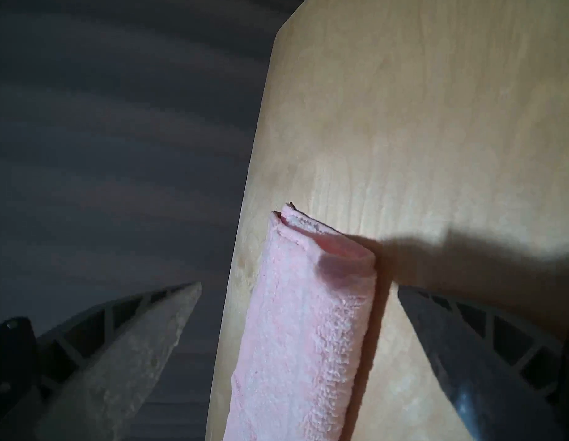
The 3D distance between the pink towel at (302, 370) and the surface at (427, 374) comes to 9.8 cm.
A string stretched from the surface at (327, 377) to the surface at (279, 358) would measure 7.4 cm.
The pink towel at (302, 370) sits 18.9 cm from the camera.
Looking through the camera, the surface at (279, 358) is about 22.6 cm away.
The difference in camera distance, the surface at (125, 154) minus the surface at (534, 291), is 74.8 cm.
